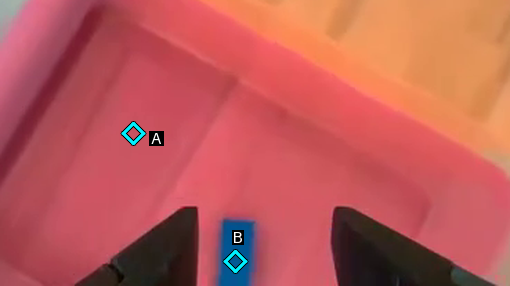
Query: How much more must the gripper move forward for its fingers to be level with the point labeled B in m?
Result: Counting only the direction the gripper points, the point labeled B is ahead of the jaw tips by 0.12 metres.
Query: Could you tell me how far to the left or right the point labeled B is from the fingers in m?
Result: The side offset from the fingertips to the point labeled B works out to 0.01 metres left.
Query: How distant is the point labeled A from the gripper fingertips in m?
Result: The Euclidean distance from the gripper fingertips to the point labeled A is 0.18 metres.
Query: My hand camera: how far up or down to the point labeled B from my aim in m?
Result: From the hand camera's perspective, the point labeled B is offset from the gripper centerline by 0.09 metres down.
